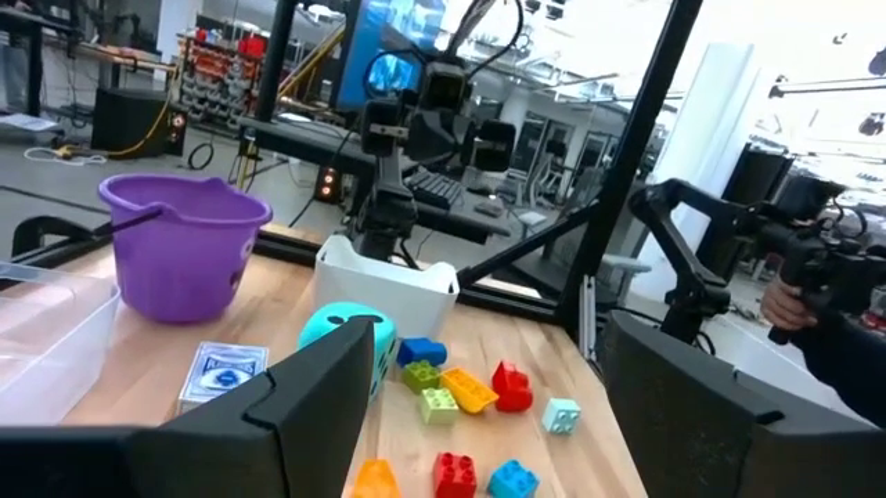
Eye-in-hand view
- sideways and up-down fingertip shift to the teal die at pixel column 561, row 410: right by 11.7cm; down by 27.9cm
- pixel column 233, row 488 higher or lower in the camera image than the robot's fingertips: lower
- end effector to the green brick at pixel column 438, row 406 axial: 27.9cm
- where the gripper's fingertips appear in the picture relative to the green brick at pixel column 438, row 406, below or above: above
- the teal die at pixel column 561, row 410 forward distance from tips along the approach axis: 31.4cm
